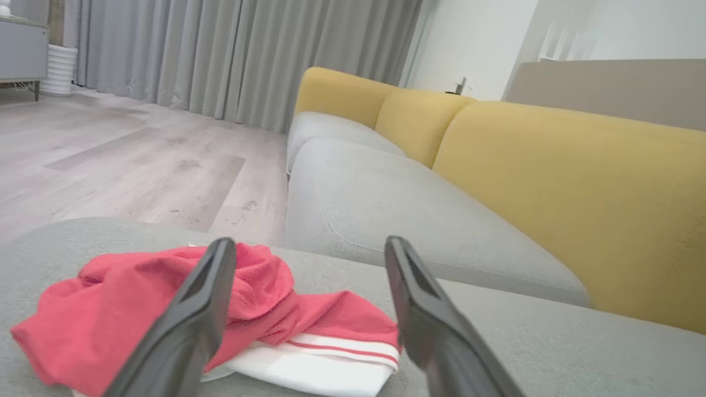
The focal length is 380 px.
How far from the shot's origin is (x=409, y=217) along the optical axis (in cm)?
78.7

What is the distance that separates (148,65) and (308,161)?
9.567 ft

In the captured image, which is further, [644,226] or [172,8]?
[172,8]

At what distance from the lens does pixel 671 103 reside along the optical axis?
1140mm

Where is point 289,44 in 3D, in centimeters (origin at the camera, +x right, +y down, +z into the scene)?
(-58.9, -142.7, 351.7)

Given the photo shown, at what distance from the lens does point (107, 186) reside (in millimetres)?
1364

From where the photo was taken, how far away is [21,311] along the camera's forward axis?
240mm

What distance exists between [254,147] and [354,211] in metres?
2.163

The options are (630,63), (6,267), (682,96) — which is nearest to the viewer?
(6,267)

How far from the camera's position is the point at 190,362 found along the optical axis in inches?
2.67

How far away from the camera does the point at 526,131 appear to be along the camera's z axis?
1206 millimetres

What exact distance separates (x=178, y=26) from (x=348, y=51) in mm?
1565

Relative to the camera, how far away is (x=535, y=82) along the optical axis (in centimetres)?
177.8

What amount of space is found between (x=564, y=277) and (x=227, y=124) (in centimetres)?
310.5

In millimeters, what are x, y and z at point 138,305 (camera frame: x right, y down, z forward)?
(-126, 63, 205)

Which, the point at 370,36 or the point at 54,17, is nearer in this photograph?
the point at 54,17

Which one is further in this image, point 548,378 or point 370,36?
point 370,36

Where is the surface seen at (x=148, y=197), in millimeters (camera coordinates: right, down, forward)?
(-800, -6, 1391)

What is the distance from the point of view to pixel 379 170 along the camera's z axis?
3.914 feet

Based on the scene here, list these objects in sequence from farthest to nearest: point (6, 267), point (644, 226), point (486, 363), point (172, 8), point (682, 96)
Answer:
point (172, 8) > point (682, 96) > point (644, 226) > point (6, 267) > point (486, 363)

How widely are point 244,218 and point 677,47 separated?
171.2cm

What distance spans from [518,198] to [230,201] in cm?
110.6

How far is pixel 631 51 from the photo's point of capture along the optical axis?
1656mm
